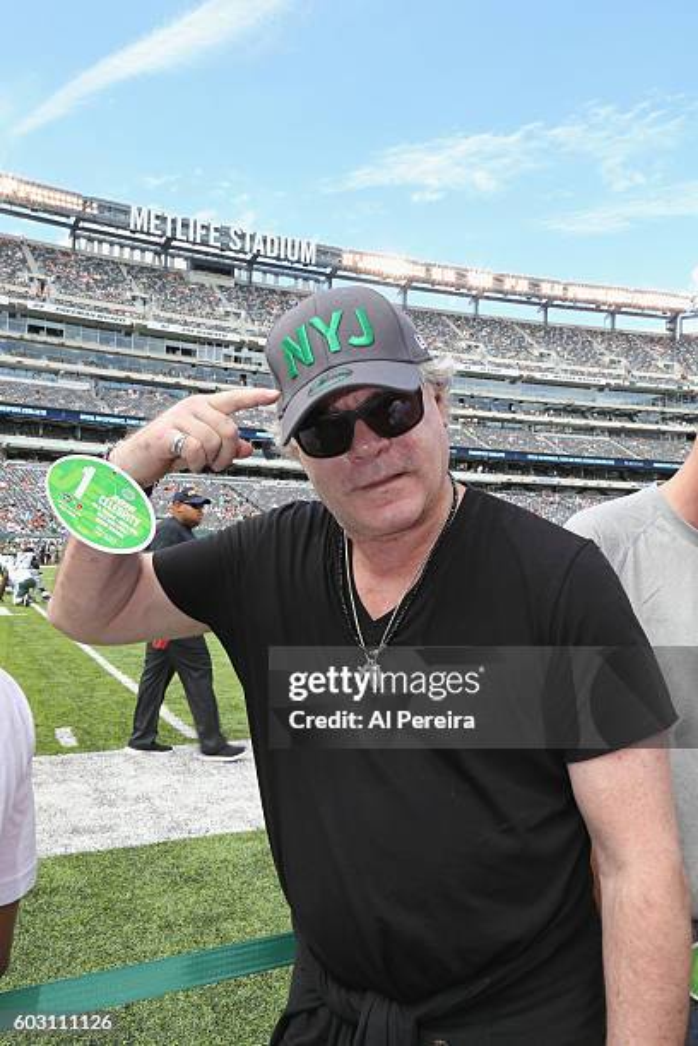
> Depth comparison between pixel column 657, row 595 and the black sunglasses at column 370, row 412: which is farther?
pixel column 657, row 595
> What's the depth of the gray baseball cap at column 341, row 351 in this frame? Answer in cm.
102.7
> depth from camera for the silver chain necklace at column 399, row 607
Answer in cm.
105.5
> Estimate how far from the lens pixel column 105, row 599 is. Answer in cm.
117.4
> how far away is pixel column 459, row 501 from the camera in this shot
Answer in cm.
109.7
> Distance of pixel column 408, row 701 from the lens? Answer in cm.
102.9
